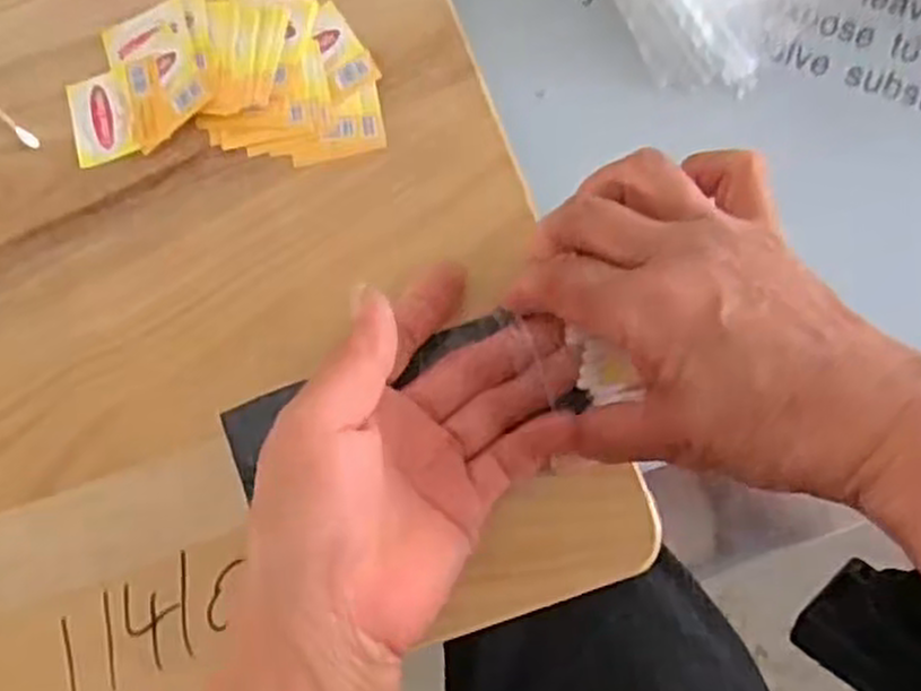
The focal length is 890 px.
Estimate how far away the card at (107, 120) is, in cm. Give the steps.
Endpoints: (94, 76), (112, 163)
Actual size ~ 3.8 cm
Size in the image = sqrt((112 - 94)**2 + (163 - 76)**2) = 89 px
Distance = focal length * actual size / size in the image = 890 * 3.8 / 89 = 38.0 cm
